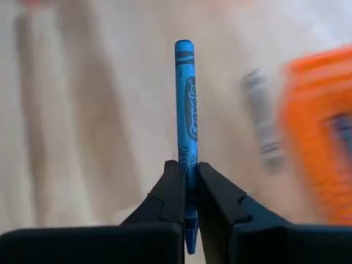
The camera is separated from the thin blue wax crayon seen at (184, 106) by 0.10 meters.
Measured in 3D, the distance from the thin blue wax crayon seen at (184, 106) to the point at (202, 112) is 0.13 meters.
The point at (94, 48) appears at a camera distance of 0.25 meters.
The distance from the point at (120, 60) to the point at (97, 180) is 0.12 meters.
